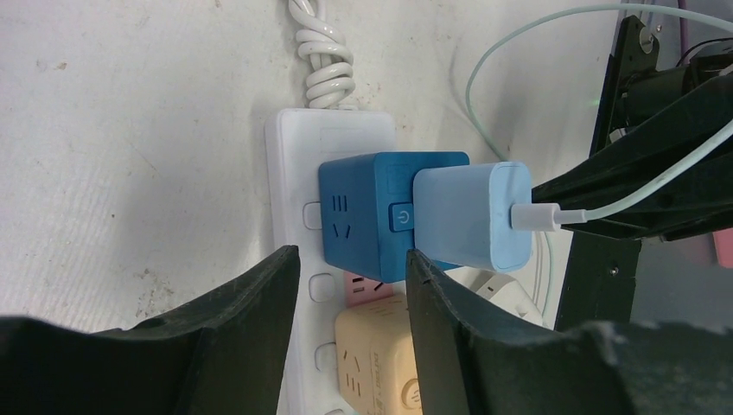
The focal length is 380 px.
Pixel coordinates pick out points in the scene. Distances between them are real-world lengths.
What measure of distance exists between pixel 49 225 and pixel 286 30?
0.167m

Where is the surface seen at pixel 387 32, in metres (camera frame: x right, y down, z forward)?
(0.017, -0.129, 0.268)

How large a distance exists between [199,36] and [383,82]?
0.400 feet

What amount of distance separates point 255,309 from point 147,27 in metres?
0.184

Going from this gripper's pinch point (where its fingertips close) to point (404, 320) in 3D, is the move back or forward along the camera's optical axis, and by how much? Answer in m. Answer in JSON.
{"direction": "forward", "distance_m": 0.042}

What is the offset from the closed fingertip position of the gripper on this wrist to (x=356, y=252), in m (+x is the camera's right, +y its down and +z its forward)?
(0.001, 0.002, 0.031)

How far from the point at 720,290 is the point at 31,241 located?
31.71 inches

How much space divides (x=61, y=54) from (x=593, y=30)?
45.6 centimetres

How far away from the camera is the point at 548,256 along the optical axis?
362 millimetres

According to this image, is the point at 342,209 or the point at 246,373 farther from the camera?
the point at 342,209

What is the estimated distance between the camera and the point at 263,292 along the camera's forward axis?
9.8 centimetres

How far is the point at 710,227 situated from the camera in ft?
0.685

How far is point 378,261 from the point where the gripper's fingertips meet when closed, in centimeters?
2.0

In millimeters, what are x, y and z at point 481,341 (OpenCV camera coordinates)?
(18, 20, 56)

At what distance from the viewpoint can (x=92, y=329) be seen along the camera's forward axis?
0.188 meters

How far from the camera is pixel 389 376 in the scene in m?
0.173

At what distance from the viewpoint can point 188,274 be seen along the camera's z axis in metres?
0.209

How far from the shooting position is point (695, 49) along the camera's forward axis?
49.3 cm

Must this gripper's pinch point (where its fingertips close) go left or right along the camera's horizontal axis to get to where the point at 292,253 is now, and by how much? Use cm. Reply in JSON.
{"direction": "left", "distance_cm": 2.1}

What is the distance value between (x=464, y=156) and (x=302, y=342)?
136 millimetres

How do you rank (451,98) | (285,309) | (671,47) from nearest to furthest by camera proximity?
(285,309) → (451,98) → (671,47)

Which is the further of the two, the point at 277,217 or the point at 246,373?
the point at 277,217

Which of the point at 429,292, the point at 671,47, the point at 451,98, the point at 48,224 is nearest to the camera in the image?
the point at 429,292

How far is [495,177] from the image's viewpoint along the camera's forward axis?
13.7cm

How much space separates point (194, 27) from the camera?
0.207 meters

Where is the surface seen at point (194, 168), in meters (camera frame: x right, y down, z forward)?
(-0.095, -0.025, 0.209)

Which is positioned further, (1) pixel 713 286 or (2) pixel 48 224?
(1) pixel 713 286
